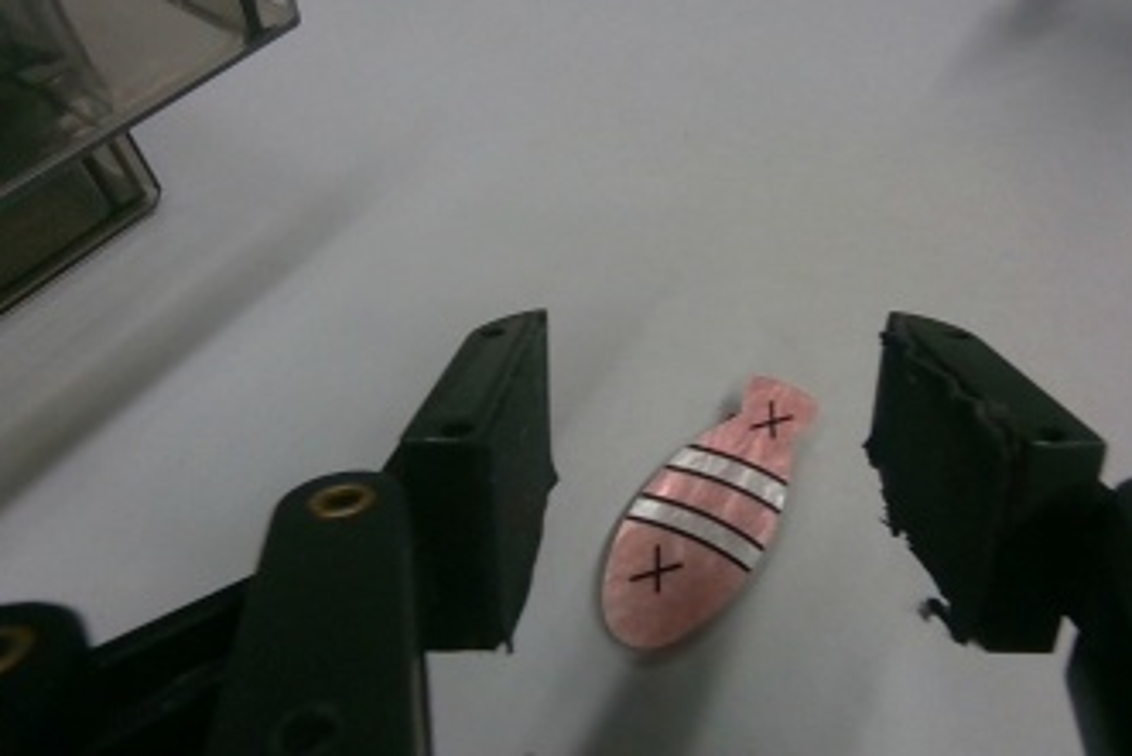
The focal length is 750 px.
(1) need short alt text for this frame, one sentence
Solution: Open black gripper jaws over a pink, striped, fish-like piece on a plain pale surface.
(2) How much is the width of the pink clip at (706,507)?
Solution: Close to 0.025 m.
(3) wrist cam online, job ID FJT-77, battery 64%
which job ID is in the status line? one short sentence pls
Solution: The job ID is FJT-77.
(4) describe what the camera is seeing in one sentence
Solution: A small pink fish-shaped item with pale stripes and black X marks lies on a whitish surface between two black gripper fingers, with clear containers at the upper left.
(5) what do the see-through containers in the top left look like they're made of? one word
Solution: Plastic
